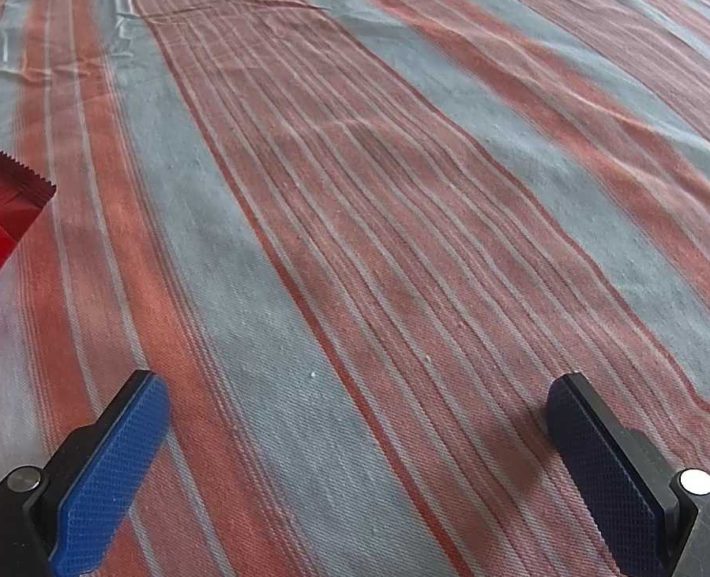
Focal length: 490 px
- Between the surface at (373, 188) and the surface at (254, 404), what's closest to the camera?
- the surface at (254, 404)
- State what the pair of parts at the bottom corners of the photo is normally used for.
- Gripping and picking up objects
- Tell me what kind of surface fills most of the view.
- It is a striped fabric surface with some wrinkles.
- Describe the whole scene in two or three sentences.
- A slightly wrinkled cloth with red, pinkish and grey-blue stripes fills most of the view. The corner of a shiny red item with a serrated edge shows at the left, and two black gripper fingers with blue pads reach in from the bottom corners.
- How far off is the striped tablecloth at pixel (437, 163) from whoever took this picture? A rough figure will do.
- 16 centimetres
